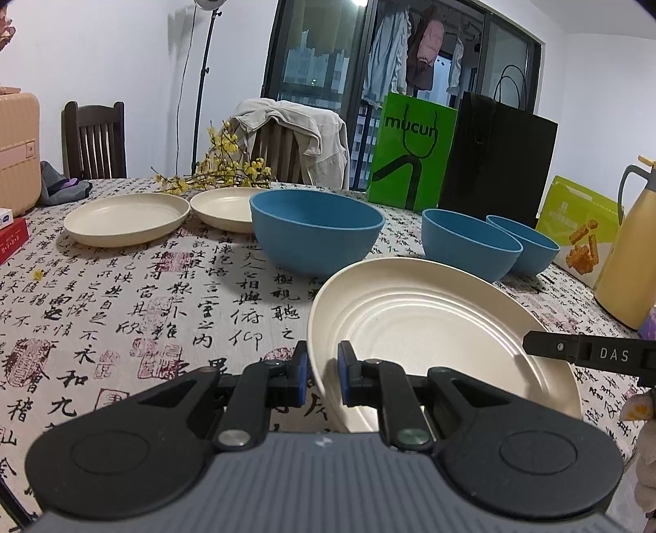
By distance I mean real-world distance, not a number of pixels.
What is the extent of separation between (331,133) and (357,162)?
7.215 ft

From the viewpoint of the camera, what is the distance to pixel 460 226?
1.487ft

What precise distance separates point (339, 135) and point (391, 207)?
764mm

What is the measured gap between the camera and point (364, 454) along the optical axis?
2.18 inches

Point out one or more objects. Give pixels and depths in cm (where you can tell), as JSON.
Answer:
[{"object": "lime snack box", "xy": [582, 230], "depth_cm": 51.2}, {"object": "green bag", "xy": [412, 152], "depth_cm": 66.9}, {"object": "red box", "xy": [12, 238]}, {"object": "large cream plate", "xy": [431, 328], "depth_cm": 22.0}, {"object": "yellow thermos", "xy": [627, 250]}, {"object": "black bag", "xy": [496, 160], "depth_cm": 63.1}]

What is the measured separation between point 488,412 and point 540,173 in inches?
30.57

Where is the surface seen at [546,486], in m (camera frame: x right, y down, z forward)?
(0.042, 0.040, 0.035)

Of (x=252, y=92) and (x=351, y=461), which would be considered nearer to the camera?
(x=351, y=461)

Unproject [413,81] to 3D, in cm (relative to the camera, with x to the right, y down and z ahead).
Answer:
(95.1, -205.1, 273.2)

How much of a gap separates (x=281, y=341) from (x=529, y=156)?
72.7 centimetres

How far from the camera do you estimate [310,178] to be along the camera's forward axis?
1348mm

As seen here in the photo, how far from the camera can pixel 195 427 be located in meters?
0.067

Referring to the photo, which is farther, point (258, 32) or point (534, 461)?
point (258, 32)

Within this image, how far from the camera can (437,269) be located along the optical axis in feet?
0.810

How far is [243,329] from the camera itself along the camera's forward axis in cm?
24.6

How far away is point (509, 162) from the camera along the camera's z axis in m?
0.618

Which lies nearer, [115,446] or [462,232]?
[115,446]

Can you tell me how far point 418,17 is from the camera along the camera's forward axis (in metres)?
2.118
